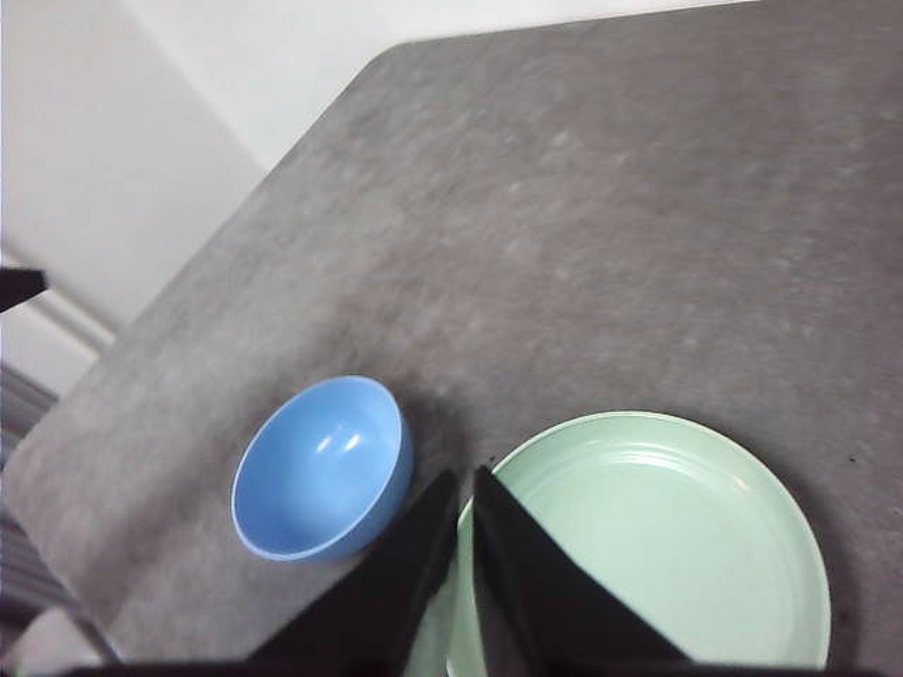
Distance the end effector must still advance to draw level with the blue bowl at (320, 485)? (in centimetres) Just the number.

30.8

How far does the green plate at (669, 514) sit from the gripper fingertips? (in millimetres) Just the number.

272

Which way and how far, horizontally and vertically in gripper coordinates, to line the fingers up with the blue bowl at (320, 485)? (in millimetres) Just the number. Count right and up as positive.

[-108, -210]

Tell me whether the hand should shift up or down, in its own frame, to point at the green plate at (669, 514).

down

